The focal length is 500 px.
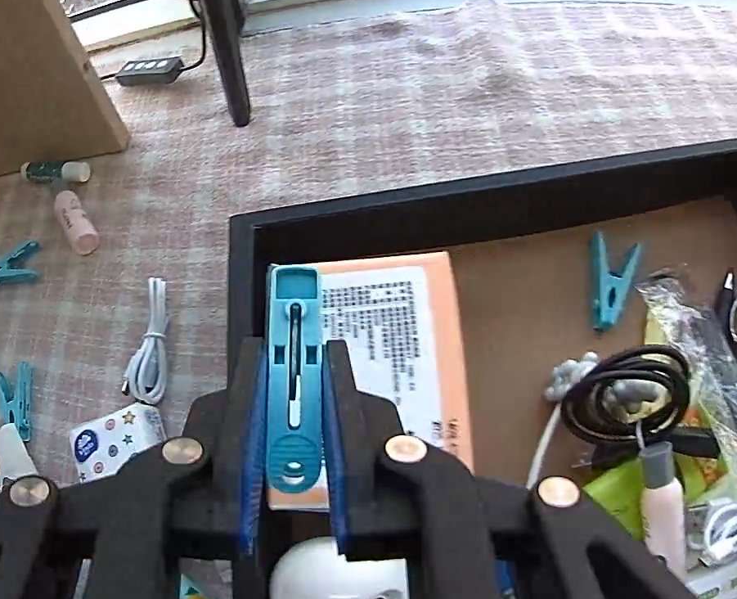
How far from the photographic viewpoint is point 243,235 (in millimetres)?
242

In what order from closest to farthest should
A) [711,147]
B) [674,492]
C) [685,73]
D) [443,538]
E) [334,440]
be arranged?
[443,538] < [334,440] < [674,492] < [711,147] < [685,73]

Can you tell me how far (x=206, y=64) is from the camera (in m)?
0.353

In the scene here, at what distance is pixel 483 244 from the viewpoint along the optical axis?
27.3 cm

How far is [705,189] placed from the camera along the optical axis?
0.254 meters

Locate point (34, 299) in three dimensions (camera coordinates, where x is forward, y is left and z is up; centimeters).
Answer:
(29.8, 23.1, -0.8)

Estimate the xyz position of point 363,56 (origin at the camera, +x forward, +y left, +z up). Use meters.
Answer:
(0.335, 0.000, 0.175)

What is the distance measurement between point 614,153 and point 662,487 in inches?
7.95

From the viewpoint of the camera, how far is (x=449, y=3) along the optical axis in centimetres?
34.3

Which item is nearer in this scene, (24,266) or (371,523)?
(371,523)

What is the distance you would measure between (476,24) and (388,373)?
0.870 ft

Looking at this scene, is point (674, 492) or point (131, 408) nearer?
point (674, 492)

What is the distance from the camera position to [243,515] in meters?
0.074

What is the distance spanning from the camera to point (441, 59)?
32.4 centimetres

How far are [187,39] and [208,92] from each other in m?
0.076

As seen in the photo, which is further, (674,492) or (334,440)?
(674,492)

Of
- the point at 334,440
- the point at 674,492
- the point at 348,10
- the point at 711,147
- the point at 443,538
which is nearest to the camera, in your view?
the point at 443,538

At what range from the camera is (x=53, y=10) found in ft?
0.753

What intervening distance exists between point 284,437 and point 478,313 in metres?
0.169

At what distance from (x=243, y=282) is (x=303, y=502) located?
0.105 meters

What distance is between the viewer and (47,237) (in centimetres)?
31.5

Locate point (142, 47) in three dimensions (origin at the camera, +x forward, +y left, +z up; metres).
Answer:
(0.370, 0.196, 0.220)

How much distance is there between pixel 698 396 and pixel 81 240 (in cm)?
37.5
